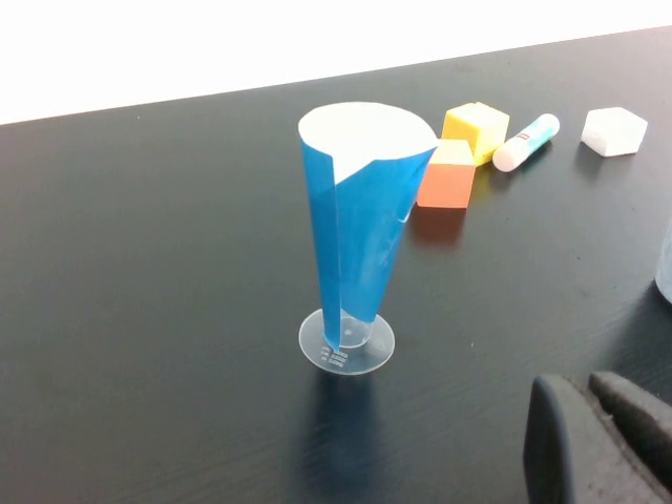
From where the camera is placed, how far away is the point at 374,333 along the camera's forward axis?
35.6 cm

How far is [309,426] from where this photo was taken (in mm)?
304

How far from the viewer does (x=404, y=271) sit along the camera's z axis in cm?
40.7

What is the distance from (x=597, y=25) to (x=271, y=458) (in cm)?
75.8

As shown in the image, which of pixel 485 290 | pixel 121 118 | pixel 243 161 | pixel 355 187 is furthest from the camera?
pixel 121 118

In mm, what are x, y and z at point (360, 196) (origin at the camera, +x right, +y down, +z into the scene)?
(9, -26, 265)

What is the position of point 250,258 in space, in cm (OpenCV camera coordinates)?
(-5.7, 0.0, 40.9)

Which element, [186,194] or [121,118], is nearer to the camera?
[186,194]

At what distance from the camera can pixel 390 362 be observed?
1.118 feet

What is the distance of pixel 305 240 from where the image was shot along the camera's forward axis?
428 millimetres

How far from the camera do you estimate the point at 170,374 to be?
0.33 meters

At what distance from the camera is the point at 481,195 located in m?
0.49

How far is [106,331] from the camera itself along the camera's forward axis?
0.35 m

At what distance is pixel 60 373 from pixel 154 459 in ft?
0.25

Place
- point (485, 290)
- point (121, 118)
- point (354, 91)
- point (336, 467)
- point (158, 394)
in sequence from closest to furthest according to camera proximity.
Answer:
point (336, 467), point (158, 394), point (485, 290), point (121, 118), point (354, 91)

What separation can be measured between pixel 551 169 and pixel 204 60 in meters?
0.33

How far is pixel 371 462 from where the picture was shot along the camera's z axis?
0.29m

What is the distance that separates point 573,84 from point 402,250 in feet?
1.26

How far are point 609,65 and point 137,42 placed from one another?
52.5 centimetres

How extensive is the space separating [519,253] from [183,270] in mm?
220

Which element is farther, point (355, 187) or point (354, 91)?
point (354, 91)

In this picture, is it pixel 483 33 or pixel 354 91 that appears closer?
pixel 354 91

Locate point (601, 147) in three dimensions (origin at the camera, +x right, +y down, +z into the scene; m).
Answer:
(0.224, -0.095, 0.550)
